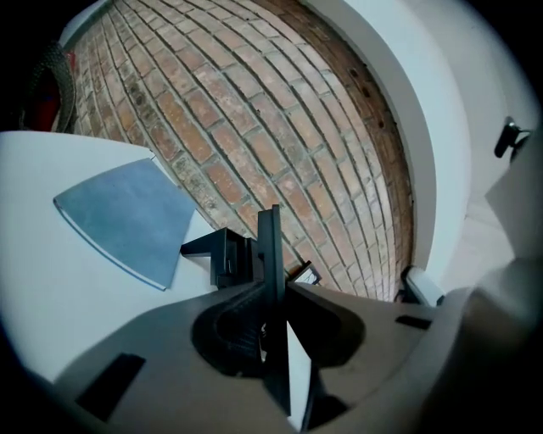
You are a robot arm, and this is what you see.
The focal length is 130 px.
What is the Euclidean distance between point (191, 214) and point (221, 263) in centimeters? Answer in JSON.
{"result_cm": 16.2}
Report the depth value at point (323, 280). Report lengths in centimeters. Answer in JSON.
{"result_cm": 42.9}
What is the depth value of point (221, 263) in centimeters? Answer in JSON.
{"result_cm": 12.9}
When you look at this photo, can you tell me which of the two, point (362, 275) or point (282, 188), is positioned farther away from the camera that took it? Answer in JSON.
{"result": "point (362, 275)"}
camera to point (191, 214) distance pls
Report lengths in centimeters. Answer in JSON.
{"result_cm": 23.5}
